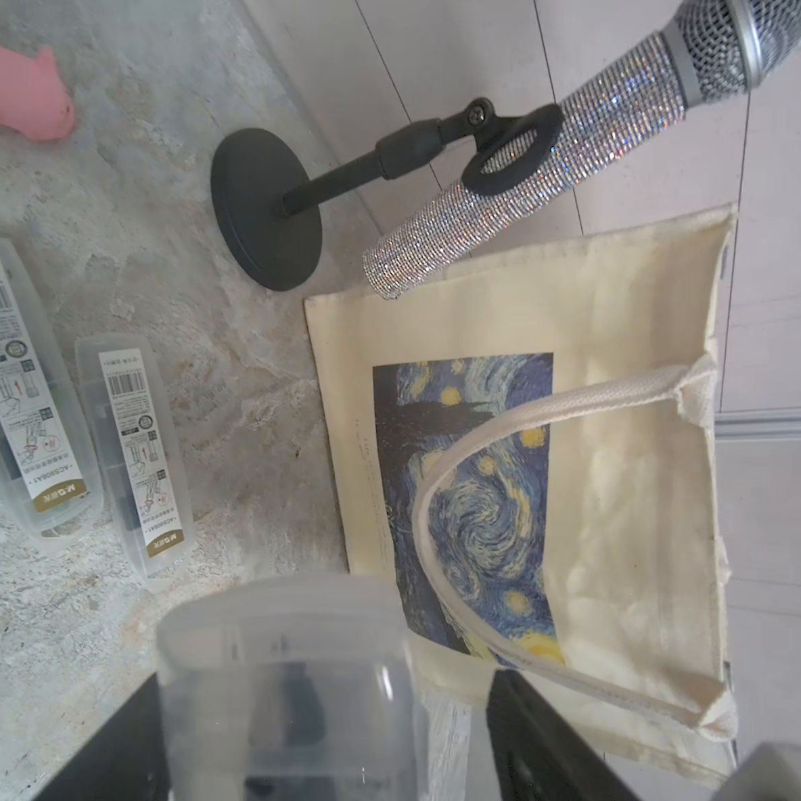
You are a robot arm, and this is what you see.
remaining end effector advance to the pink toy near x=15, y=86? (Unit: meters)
0.191 m

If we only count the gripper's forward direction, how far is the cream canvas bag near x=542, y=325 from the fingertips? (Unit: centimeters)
22.3 cm

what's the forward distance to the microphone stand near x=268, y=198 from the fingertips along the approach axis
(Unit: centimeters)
31.9 cm

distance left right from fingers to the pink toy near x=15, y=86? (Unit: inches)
5.8 in to the left

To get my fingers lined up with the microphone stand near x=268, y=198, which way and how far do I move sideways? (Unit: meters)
0.053 m to the left

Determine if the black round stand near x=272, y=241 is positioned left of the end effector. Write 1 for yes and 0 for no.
1

